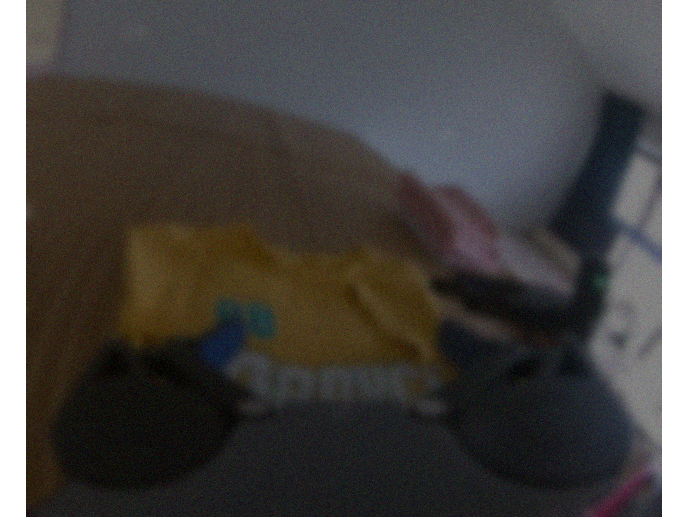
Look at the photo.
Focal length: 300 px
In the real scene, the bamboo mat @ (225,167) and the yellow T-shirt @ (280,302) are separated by 34.2 cm, point to point.
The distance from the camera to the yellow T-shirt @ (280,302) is 26.9 cm.
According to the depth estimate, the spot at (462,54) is 157.1 cm from the camera.
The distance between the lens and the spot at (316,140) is 103.9 cm.
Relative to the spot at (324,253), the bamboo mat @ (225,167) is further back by 11.9 cm.
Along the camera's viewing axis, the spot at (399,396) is 23.2 cm out.
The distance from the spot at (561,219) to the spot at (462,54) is 231.2 cm.
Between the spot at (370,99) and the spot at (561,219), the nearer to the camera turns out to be the spot at (370,99).
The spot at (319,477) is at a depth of 4.1 cm.
